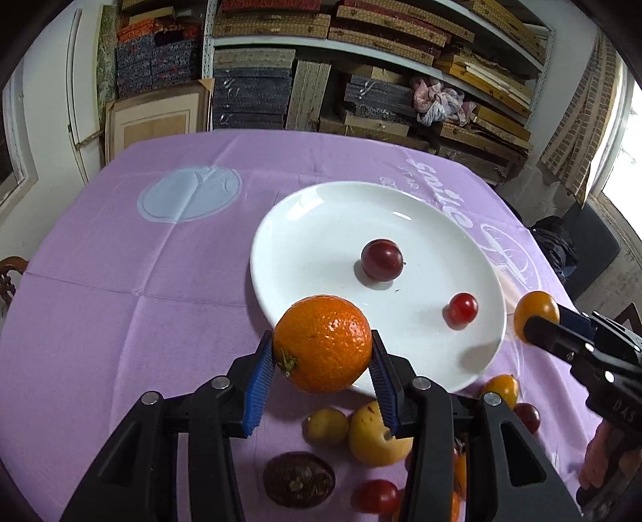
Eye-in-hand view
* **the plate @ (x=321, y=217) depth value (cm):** 27.0
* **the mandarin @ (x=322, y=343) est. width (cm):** 4.2
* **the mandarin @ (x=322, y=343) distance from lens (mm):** 91
